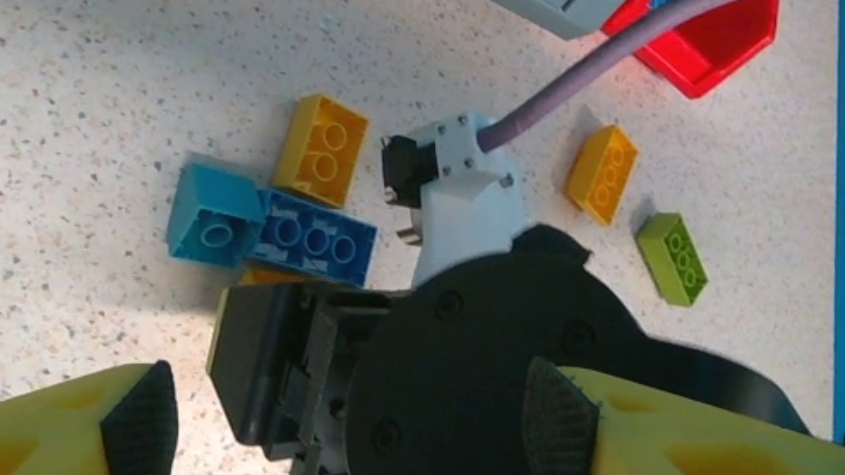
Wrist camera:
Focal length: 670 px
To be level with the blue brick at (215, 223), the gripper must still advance 172 millimeters.
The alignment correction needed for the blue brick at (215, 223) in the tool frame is 59 millimeters to the left and 83 millimeters down.
